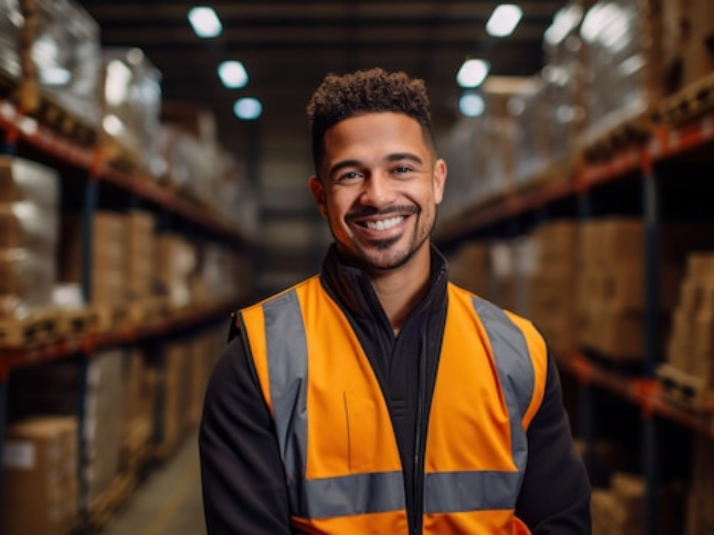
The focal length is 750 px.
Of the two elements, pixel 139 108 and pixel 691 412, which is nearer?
pixel 691 412

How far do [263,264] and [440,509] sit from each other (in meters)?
15.1

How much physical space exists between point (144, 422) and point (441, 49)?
25.5 feet

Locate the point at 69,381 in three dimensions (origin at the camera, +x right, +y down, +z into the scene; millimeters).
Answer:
(-1961, 780, 5131)

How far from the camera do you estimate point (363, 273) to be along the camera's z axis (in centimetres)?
212

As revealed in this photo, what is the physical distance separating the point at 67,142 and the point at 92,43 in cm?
85

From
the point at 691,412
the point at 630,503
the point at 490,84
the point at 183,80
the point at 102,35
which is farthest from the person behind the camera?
the point at 183,80

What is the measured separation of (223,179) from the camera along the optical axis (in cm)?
1144

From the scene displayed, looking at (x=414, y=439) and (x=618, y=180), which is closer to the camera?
(x=414, y=439)

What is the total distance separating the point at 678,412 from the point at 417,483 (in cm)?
222

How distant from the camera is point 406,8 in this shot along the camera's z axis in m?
10.3

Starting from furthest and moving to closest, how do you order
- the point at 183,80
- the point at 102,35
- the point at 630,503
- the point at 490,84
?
the point at 183,80 > the point at 102,35 > the point at 490,84 > the point at 630,503

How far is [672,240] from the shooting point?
426cm

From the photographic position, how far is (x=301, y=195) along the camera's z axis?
17.0 metres

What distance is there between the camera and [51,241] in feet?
13.8

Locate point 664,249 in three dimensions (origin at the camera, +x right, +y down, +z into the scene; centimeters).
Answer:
(176, -10, 425)

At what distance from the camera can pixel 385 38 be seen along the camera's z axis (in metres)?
11.7

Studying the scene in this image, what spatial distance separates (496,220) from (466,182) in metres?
1.36

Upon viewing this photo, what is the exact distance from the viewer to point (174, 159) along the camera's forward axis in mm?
7637

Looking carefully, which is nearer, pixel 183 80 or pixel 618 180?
pixel 618 180

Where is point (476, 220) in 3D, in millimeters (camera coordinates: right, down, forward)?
(1379, -544, 8580)

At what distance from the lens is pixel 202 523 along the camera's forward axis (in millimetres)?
5762

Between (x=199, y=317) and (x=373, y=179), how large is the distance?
777cm
